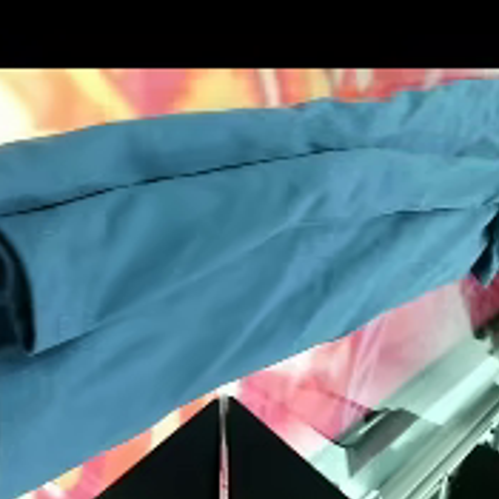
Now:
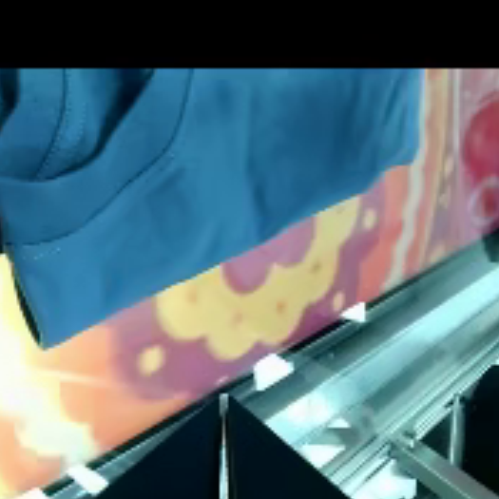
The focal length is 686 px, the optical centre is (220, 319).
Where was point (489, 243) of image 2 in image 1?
[483, 340]
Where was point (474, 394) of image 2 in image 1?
[459, 474]
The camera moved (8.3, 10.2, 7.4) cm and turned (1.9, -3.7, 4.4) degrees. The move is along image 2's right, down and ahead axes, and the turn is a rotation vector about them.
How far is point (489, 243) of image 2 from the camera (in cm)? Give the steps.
In image 1: (483, 340)
Lens distortion: small
Corrected for the turn = (483, 340) rotated by (-1.9, 3.7, -4.4) degrees = (537, 341)
Shift in y = 341 − 243 = 98 px
Pixels from centre = 341 − 319 = 22 px
Depth = (focal length × move down − pixels from centre × move ahead) ÷ shift = (686 × 10.2 − 22 × 7.4) ÷ 98 = (6997.2 − 162.8) ÷ 98 = 6834.4 ÷ 98 = 69.7 cm
